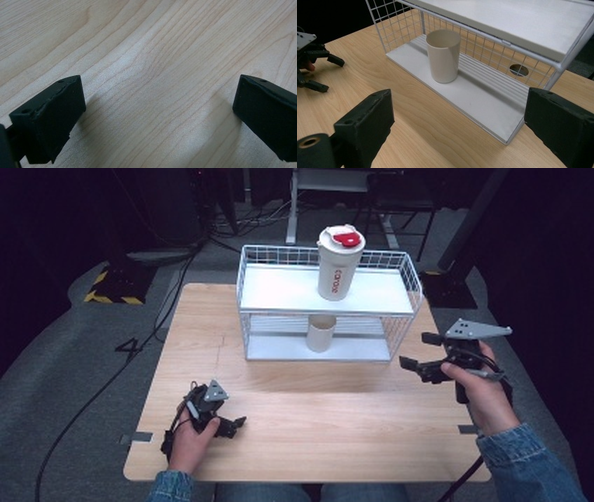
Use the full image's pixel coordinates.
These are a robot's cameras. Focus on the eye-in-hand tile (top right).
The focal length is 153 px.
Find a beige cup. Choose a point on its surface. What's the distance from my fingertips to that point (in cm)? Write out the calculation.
Where the fingertips would meet: pixel (456, 95), depth ≈ 11.2 cm
Beige cup: pixel (443, 54), depth ≈ 28.9 cm
Ahead = object depth - fingertip depth = 28.9 - 11.2 = 17.7 cm
Right of the fingertips ≈ -1.1 cm
Down from the fingertips ≈ -6.4 cm
Total distance = sqrt(ahead^2 + right^2 + down^2) = sqrt(17.7^2 + (-1.1)^2 + (-6.4)^2) = 18.9 cm
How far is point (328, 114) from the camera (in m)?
0.327
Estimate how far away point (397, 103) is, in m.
0.342
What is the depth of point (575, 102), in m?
0.336
